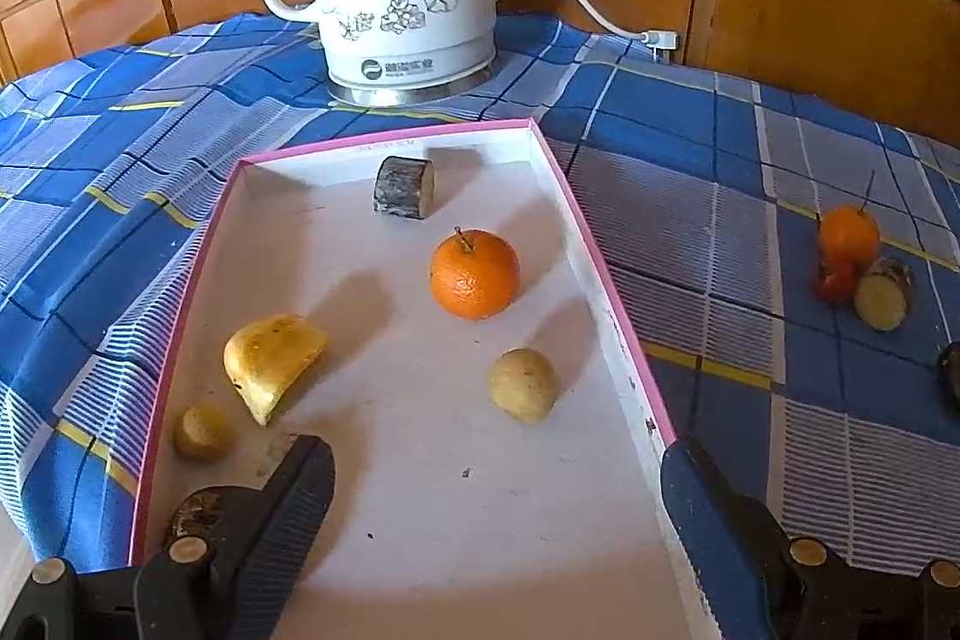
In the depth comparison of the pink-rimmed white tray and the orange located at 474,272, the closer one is the pink-rimmed white tray.
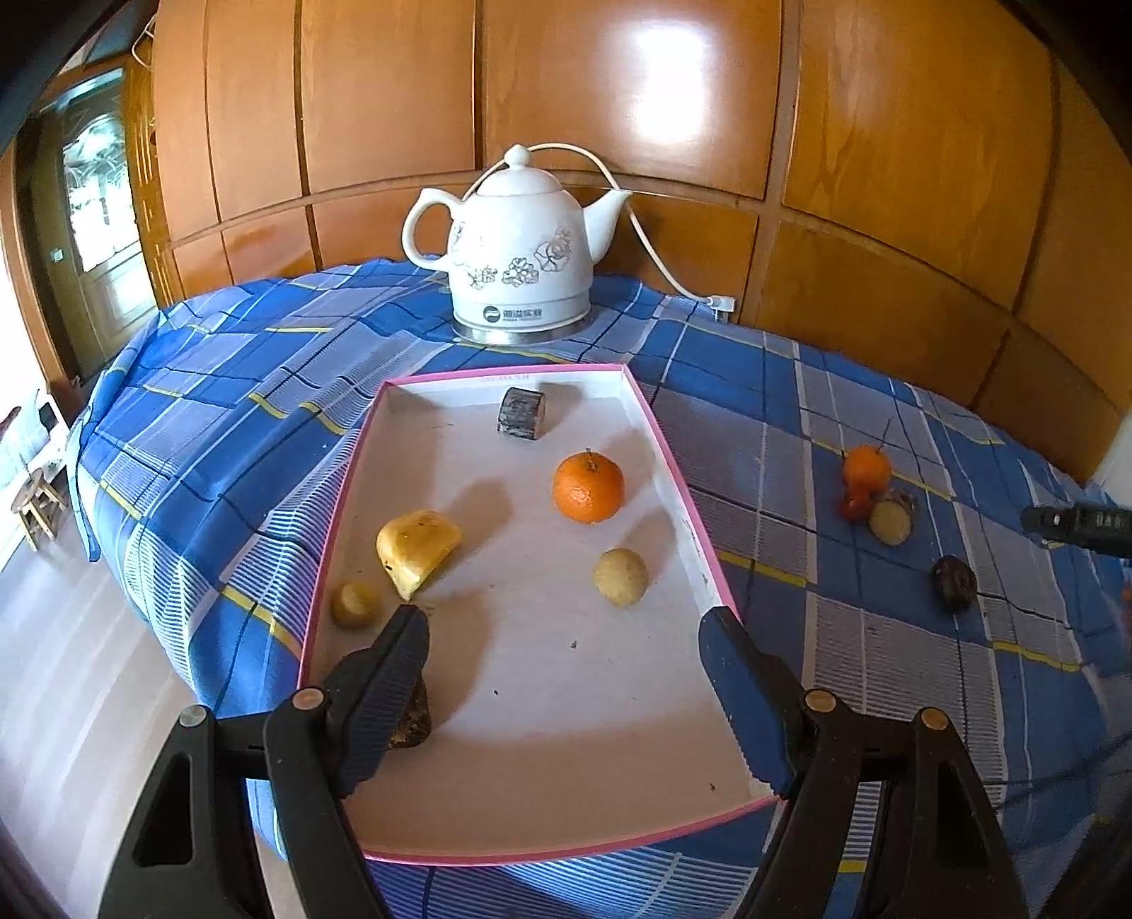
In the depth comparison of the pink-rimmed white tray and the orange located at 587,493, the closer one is the pink-rimmed white tray.
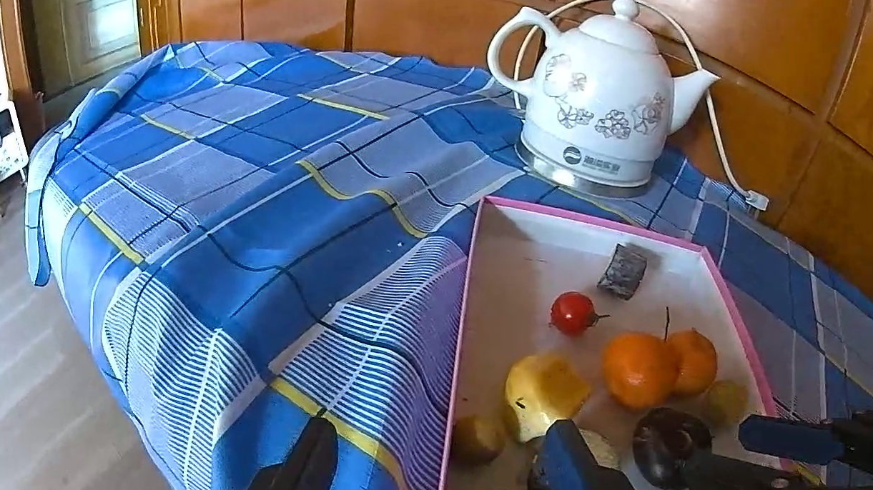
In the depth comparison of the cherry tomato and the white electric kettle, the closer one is the cherry tomato.
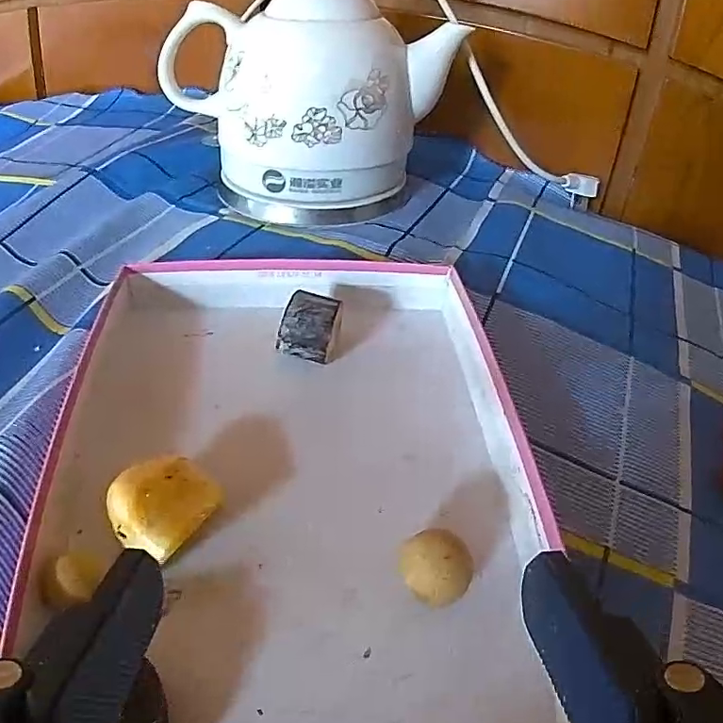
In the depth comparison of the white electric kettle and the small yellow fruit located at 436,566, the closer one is the small yellow fruit.
